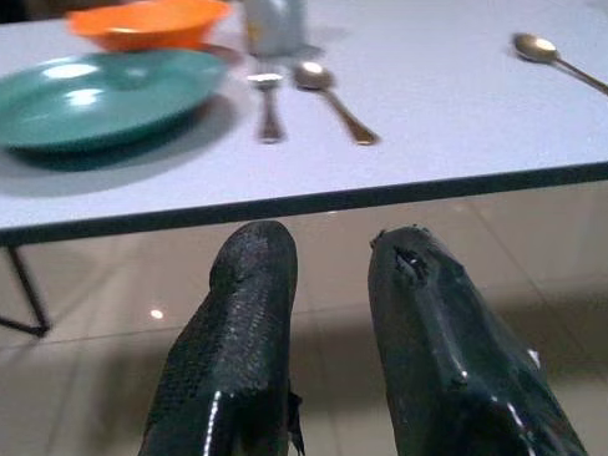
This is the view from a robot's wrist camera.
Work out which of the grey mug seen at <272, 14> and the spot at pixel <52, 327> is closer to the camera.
grey mug seen at <272, 14>
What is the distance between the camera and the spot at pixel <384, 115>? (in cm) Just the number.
43.3
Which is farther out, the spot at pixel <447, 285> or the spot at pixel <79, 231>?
spot at pixel <79, 231>
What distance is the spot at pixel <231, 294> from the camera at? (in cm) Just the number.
7.2
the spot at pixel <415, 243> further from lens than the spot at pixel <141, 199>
no
